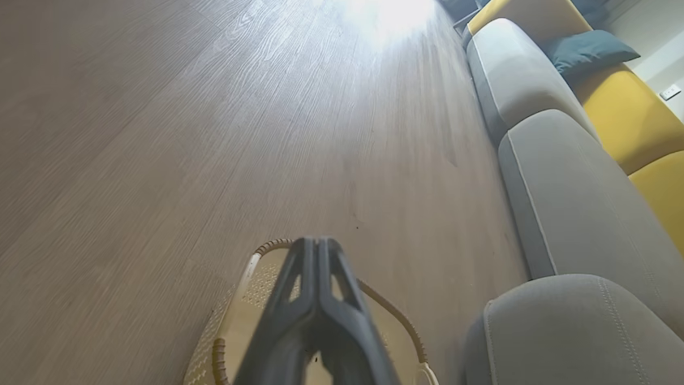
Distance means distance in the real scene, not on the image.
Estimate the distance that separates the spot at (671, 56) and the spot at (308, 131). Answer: 104.5 inches
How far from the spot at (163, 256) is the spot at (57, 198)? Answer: 6.2 inches
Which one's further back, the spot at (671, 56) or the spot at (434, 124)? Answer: the spot at (671, 56)
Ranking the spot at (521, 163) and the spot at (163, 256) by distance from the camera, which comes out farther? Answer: the spot at (521, 163)
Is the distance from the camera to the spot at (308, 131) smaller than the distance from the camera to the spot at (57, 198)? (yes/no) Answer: no
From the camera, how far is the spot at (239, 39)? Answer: 40.3 inches
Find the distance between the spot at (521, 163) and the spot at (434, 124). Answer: 15.2 inches
